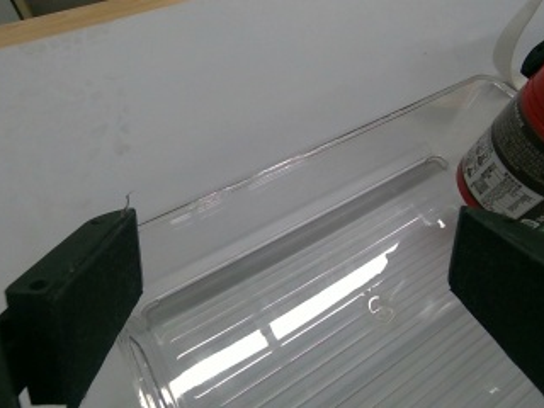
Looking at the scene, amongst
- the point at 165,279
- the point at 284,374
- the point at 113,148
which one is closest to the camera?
the point at 284,374

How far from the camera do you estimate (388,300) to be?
22.8 centimetres

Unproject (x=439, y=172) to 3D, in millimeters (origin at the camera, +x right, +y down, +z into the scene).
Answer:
(129, -24, 290)

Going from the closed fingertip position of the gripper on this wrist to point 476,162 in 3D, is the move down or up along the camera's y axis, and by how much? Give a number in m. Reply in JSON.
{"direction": "up", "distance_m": 0.030}

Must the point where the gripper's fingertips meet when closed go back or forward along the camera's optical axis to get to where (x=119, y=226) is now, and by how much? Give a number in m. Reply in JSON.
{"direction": "back", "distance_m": 0.029}

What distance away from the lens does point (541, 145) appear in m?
0.164

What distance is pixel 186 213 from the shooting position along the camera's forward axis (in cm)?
25.5

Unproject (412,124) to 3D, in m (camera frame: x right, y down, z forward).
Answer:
(0.120, -0.068, 0.320)

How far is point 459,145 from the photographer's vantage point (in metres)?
0.308

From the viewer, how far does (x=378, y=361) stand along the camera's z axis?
208 millimetres

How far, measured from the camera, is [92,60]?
0.344 meters

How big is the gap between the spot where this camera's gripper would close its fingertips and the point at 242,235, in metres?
0.137

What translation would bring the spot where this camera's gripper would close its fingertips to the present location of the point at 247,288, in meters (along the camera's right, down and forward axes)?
(-0.020, 0.044, 0.114)

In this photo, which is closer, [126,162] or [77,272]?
[77,272]

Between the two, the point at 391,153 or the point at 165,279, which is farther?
the point at 391,153

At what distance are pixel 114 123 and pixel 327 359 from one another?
0.242 meters

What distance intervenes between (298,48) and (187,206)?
8.41 inches

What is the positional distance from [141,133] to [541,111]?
0.851ft

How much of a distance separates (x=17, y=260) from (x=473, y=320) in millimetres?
285

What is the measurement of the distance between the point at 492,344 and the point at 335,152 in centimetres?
16.5

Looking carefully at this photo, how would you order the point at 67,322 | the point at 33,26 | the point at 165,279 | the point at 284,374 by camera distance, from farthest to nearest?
the point at 33,26 > the point at 165,279 > the point at 284,374 > the point at 67,322

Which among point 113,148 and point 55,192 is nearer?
point 55,192

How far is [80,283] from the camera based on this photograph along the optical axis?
2.69 inches

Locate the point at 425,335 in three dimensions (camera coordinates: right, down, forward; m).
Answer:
(0.089, 0.077, 0.218)

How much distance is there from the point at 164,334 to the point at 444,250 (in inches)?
7.37

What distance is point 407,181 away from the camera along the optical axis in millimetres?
283

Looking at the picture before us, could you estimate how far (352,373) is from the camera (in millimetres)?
203
